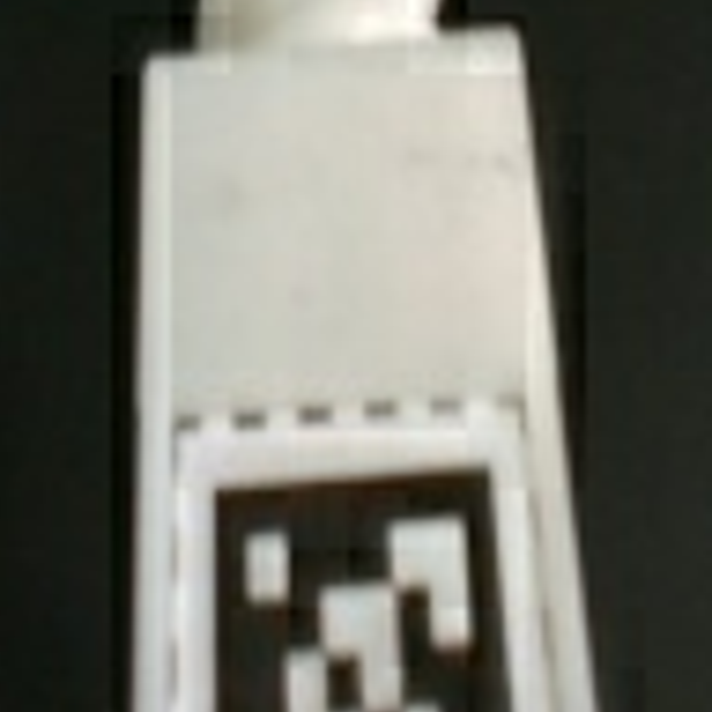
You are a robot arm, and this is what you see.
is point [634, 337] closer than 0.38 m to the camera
yes

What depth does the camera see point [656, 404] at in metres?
The estimated depth of point [656, 404] from the camera is 0.178 m.

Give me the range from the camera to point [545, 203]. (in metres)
The distance from the camera to point [545, 203] comes out to 0.187 m.

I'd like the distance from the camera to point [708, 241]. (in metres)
The z-distance from the camera to point [708, 241] is 0.186 m.

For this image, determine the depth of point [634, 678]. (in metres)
The distance from the camera to point [634, 678] comes out to 0.166 m.

